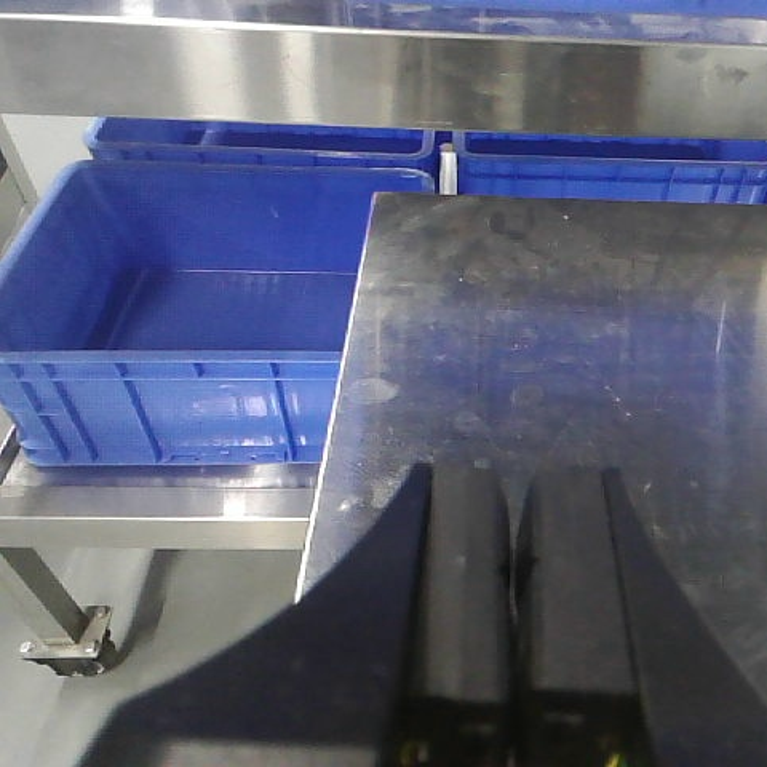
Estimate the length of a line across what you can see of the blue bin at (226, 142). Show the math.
Physical span ≈ 41.1 cm
Opposite edges: (87, 135), (436, 154)
Span in the image = sqrt((436 - 87)^2 + (154 - 135)^2) = 350 px
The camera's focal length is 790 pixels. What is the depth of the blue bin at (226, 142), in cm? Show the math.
Distance from the camera = focal length * physical span / span in the image = 790 * 41.1 / 350 = 92.8 cm
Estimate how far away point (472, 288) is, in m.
0.436
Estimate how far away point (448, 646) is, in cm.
8.3
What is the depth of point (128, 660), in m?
1.143
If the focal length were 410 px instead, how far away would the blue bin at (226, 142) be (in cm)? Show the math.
Distance from the camera = focal length * physical span / span in the image = 410 * 41.1 / 350 = 48.1 cm
